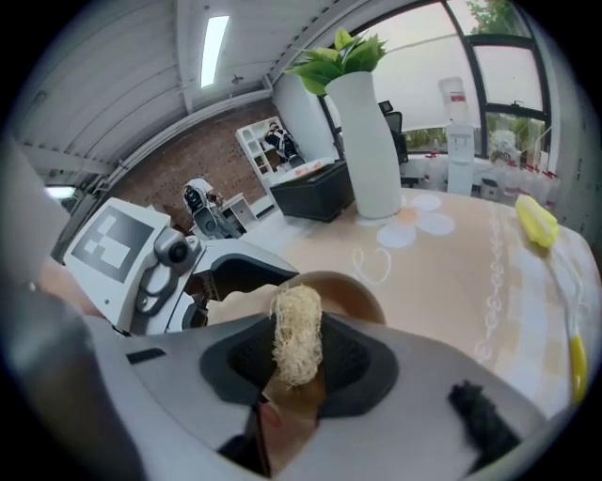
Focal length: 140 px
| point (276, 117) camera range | 2627mm |
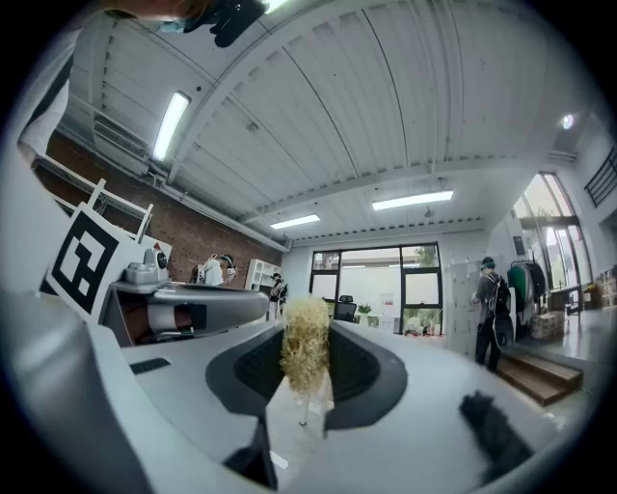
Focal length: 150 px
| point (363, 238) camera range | 3701mm |
